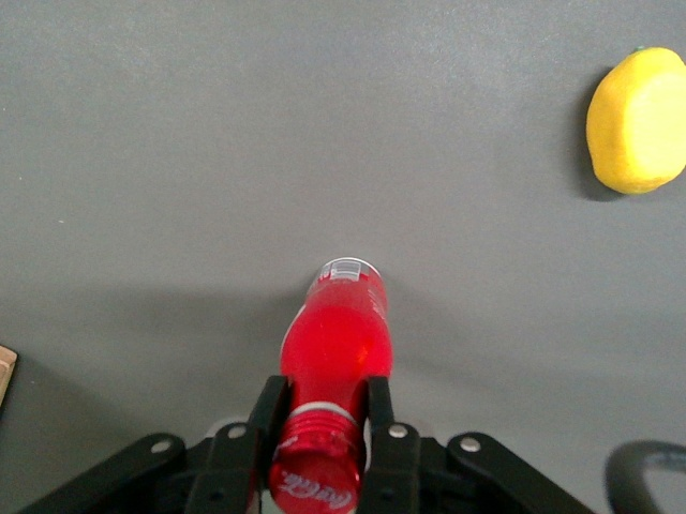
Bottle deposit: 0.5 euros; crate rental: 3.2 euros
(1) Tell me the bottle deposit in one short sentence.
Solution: The bottle deposit is 0.5 euros.
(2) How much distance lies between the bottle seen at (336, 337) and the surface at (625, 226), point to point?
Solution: 9.4 inches
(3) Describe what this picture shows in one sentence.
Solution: A black gripper holds a red bottle over a plain grey surface, with a yellow lemon-like fruit at the upper right.
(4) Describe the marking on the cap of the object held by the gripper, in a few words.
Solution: white cursive lettering
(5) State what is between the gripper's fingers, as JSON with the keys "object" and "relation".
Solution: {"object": "red bottle", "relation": "between the gripper's fingers"}
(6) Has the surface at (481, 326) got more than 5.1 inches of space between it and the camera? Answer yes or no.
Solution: yes
